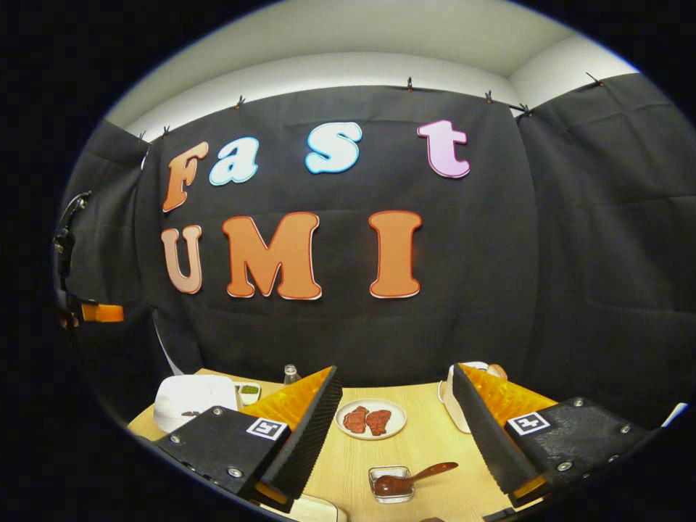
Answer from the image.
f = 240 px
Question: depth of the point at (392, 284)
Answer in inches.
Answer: 27.8 inches

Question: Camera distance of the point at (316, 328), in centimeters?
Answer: 73.6 centimeters

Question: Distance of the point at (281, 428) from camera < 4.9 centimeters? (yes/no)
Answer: No

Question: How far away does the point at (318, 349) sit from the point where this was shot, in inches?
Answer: 29.2 inches

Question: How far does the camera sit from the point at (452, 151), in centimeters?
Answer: 66.5 centimeters

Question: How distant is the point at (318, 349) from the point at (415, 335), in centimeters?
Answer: 33.3 centimeters

